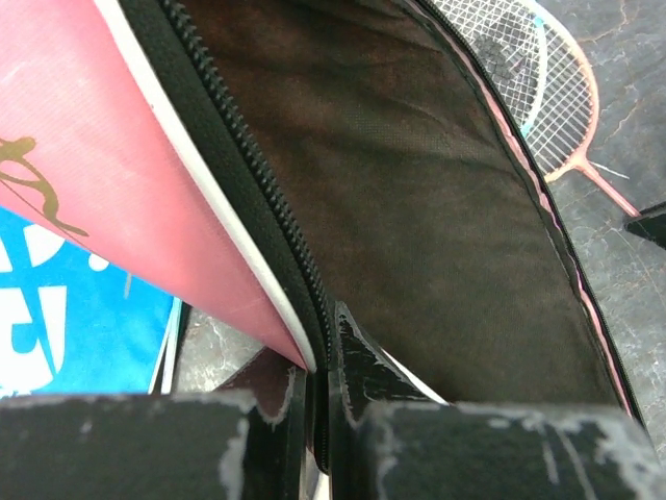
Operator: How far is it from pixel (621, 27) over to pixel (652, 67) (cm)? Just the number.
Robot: 5.4
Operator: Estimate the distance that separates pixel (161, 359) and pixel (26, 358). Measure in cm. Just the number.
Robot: 10.3
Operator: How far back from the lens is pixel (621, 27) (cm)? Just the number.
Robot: 48.2
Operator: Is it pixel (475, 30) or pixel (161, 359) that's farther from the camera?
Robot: pixel (475, 30)
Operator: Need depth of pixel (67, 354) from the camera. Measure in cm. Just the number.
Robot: 34.9
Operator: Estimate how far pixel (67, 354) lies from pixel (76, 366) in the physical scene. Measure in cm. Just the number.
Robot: 1.2
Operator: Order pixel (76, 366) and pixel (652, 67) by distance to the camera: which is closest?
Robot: pixel (76, 366)
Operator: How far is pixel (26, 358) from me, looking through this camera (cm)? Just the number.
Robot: 34.5
